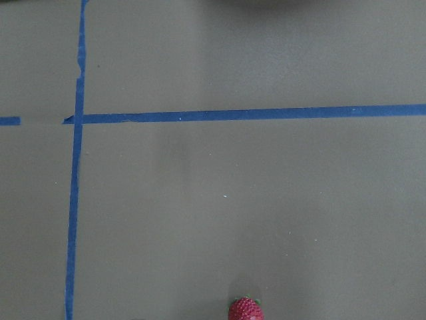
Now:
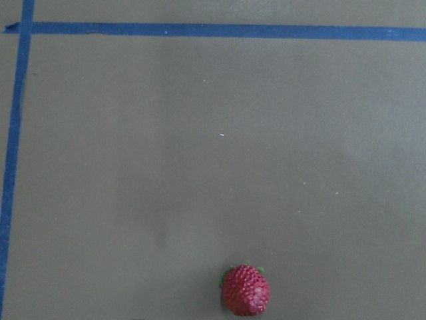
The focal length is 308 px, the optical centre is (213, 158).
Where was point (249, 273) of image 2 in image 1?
[247, 305]
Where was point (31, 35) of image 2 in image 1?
[83, 125]
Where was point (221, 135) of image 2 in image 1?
[225, 196]
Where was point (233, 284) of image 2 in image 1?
[235, 313]
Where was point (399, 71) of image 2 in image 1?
[362, 141]
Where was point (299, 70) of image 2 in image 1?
[282, 143]
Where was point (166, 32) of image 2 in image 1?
[180, 118]
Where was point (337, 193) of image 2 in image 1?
[315, 239]
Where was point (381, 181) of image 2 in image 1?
[350, 230]
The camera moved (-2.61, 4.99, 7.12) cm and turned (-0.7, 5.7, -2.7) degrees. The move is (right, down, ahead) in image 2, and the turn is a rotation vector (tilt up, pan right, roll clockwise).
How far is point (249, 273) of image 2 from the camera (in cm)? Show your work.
In image 1: (247, 305)
Lens distortion: small
Without the rotation = (247, 305) rotated by (0.7, -5.7, 2.7) degrees = (209, 300)
Disparity in x = 209 - 249 = -40 px
Pixels from centre = 209 - 213 = -4 px
Depth = (focal length · move right - pixels from centre · move ahead) / disparity = (308 · (-2.61) - (-4) · 7.12) / (-40) = (-803.88 - (-28.48)) / (-40) = -775.4 / (-40) = 19.4 cm
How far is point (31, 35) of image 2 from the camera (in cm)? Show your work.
In image 1: (83, 125)
Lens distortion: small
Without the rotation = (83, 125) rotated by (0.7, -5.7, 2.7) degrees = (47, 112)
Disparity in y = 112 - 35 = 77 px
Pixels from centre = 112 - 158 = -46 px
Depth = (focal length · move down - pixels from centre · move ahead) / disparity = (308 · 4.99 - (-46) · 7.12) / 77 = (1536.92 - (-327.52)) / 77 = 1864.44 / 77 = 24.2 cm
